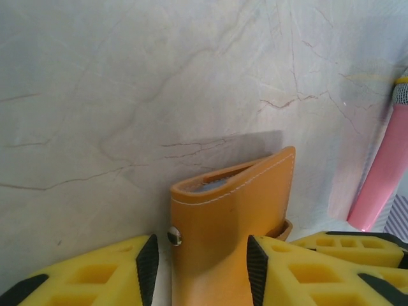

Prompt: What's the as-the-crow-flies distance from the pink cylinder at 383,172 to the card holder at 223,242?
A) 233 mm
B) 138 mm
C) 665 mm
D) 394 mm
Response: A

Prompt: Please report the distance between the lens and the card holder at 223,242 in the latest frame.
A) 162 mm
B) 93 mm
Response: B

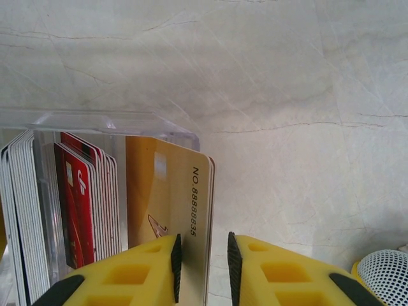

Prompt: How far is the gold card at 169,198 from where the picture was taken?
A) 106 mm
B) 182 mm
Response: A

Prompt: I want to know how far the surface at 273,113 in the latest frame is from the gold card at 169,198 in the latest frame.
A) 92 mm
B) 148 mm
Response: A

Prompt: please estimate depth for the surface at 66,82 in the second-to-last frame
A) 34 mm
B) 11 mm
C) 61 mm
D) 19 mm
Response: C

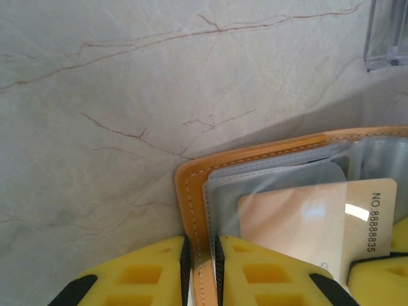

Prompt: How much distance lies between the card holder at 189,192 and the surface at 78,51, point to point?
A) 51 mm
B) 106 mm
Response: A

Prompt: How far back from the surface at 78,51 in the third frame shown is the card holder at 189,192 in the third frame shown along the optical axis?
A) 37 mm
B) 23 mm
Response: B

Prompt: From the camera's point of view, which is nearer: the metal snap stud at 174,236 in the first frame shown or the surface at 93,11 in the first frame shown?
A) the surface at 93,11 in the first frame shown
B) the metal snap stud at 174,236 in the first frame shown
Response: A

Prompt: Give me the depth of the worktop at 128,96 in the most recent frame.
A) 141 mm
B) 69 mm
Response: B

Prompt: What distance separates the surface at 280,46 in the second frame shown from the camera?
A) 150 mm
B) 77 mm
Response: A

